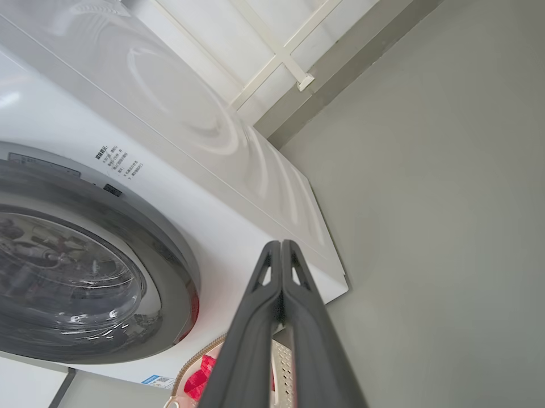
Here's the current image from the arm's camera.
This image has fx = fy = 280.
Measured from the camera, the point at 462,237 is 47.0 cm away.
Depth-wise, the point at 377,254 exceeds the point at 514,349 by 23.0 cm.
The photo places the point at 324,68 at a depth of 111.0 cm.
